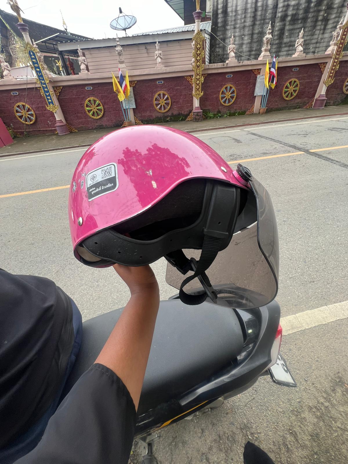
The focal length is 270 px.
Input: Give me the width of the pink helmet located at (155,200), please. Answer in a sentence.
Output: It's about 211 millimeters across.
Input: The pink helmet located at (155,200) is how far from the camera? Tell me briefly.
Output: Looks like 416 millimeters.
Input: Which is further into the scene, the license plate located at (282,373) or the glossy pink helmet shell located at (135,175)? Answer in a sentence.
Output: It would be the license plate.
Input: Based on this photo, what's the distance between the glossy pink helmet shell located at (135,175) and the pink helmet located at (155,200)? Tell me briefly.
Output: roughly 54 millimeters
